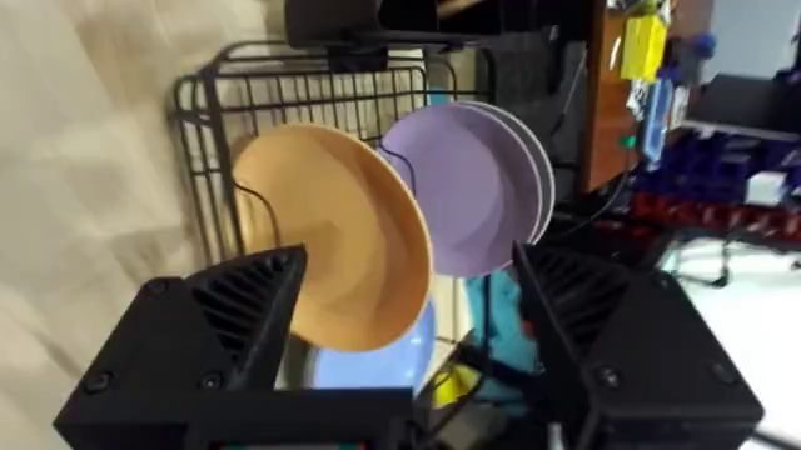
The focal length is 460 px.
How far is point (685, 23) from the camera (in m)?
2.00
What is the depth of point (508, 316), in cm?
237.1
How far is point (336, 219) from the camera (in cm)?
33.7
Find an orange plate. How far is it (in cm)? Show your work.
Location: (333, 231)
Edges: (275, 128), (395, 339)
Span in pixels = √((395 − 275)² + (339 − 128)²) = 243 px
Real span ≈ 16.9 cm
Distance = focal length × real span / span in pixels = 460 × 16.9 / 243 = 32.0 cm
